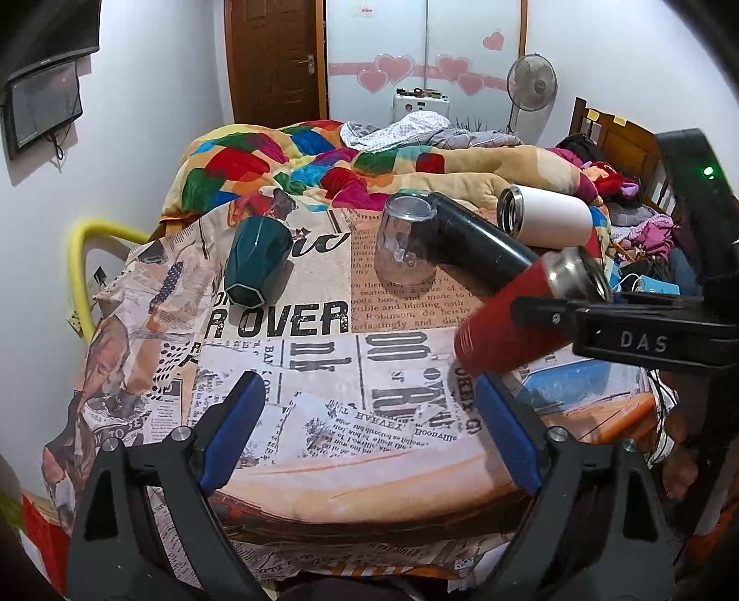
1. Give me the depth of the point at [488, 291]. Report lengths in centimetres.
about 31.0cm
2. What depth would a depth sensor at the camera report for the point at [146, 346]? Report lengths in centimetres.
about 33.8cm
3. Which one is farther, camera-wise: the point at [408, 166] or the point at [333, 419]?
the point at [408, 166]
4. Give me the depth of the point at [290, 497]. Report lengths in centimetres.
about 17.2cm
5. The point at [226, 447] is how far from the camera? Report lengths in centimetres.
about 7.2cm
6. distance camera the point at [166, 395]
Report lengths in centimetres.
about 27.5cm
